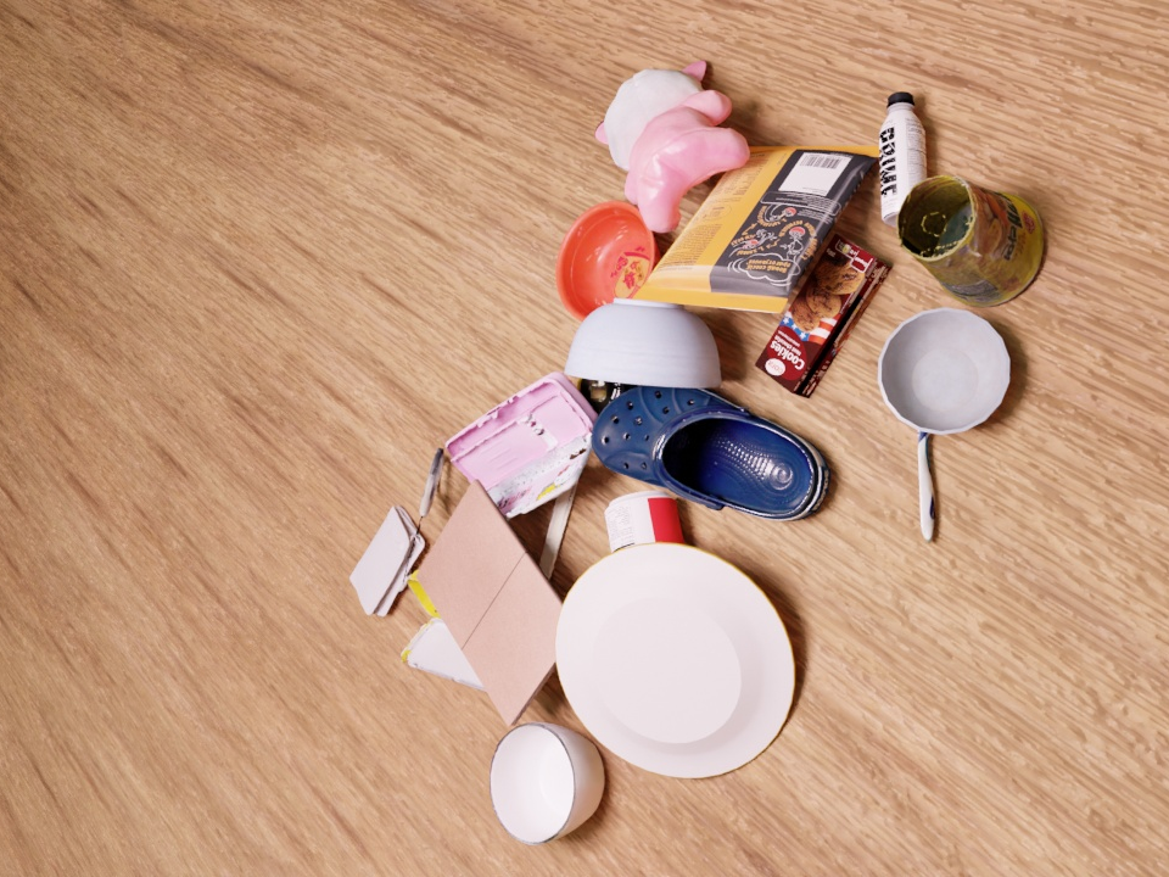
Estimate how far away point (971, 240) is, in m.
0.858
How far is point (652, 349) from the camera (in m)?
1.012
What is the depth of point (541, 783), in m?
1.077
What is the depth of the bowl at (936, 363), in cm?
93.2
